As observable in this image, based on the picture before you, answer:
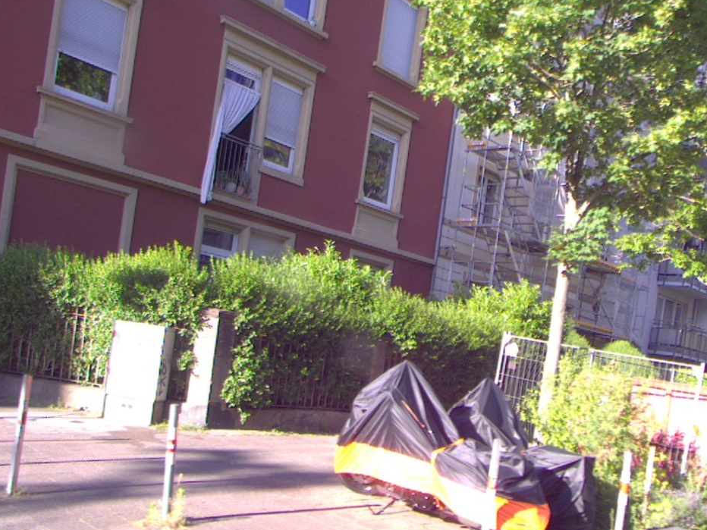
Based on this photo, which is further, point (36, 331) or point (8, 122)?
point (8, 122)

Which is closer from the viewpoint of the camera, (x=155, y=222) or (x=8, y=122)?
(x=8, y=122)

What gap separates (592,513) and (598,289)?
2055 centimetres

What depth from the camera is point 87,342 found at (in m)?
11.4

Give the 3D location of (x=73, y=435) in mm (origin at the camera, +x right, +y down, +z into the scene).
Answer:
(-3349, 2005, 9347)

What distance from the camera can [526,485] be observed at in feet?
21.2

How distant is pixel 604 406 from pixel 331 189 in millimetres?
10405

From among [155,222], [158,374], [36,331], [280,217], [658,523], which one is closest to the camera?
[658,523]

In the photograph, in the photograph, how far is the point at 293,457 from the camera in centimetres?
953

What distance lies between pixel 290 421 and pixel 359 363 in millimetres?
1722

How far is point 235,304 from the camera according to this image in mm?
10933

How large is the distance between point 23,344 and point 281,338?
4015 mm

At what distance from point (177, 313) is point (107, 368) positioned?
142cm

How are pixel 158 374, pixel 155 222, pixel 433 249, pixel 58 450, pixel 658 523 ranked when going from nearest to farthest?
pixel 658 523
pixel 58 450
pixel 158 374
pixel 155 222
pixel 433 249

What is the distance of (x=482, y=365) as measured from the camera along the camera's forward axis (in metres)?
14.3

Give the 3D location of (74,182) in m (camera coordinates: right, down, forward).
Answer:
(-4.76, -1.32, 13.97)

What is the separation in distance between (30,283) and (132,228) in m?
3.35

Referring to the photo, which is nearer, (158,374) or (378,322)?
(158,374)

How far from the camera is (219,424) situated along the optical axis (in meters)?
10.7

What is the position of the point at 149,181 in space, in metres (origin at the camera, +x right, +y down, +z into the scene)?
(-3.70, -1.43, 14.74)

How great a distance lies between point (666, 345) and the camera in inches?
1124

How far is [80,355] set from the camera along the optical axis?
11320 millimetres

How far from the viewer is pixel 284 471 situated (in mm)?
8667
